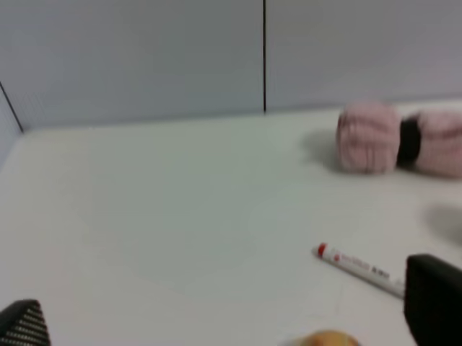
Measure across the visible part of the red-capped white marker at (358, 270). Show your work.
True span: about 2.0 cm
Edges: (356, 276), (364, 261)
Apparent span = sqrt((364 - 356)^2 + (276 - 261)^2) = 17 px
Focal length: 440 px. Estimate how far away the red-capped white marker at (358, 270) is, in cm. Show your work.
Distance from the camera = focal length * true span / apparent span = 440 * 2.0 / 17 = 51.8 cm
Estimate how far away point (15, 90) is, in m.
0.72
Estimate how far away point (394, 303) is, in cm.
46.2
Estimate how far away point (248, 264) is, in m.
0.51
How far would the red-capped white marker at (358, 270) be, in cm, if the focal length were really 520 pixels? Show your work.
Distance from the camera = focal length * true span / apparent span = 520 * 2.0 / 17 = 61.2 cm
